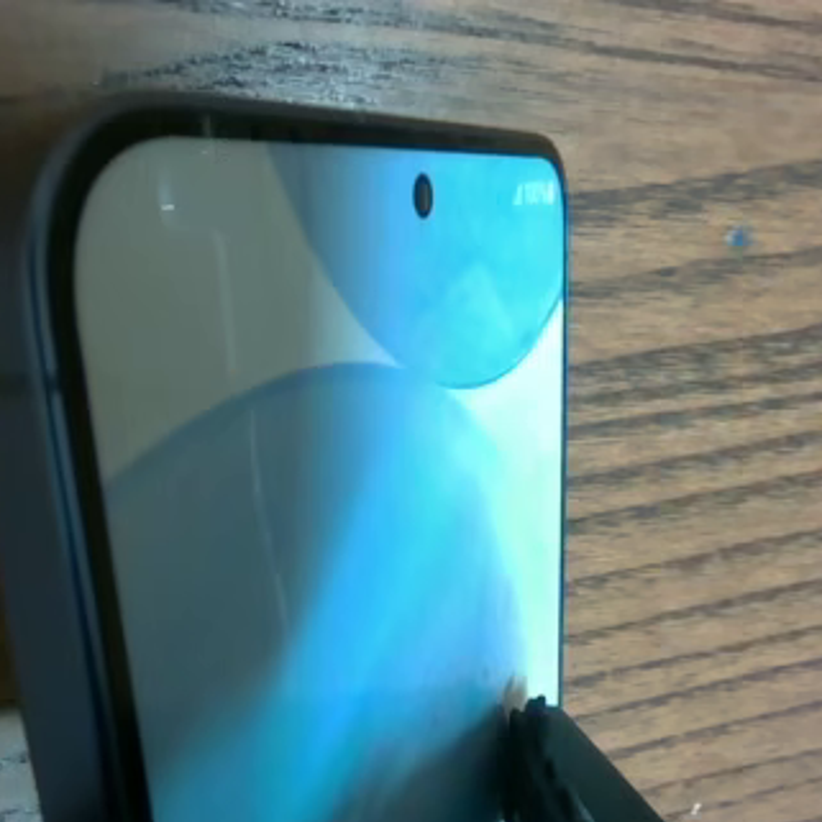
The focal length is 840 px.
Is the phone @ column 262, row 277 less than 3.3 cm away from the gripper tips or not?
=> No.
